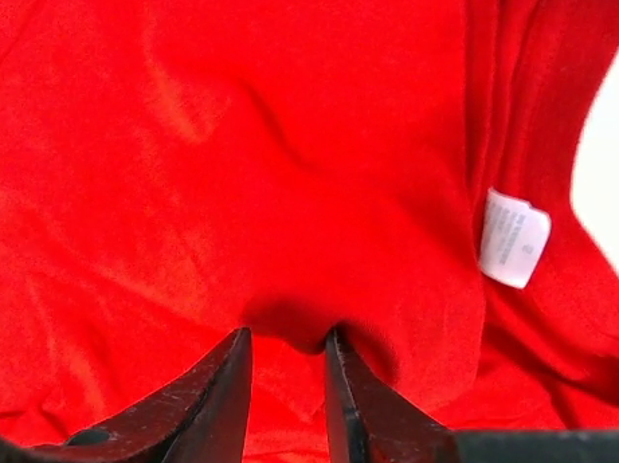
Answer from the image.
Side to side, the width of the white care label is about 19 millimeters.
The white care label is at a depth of 168 millimeters.
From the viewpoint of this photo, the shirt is 161 millimeters away.
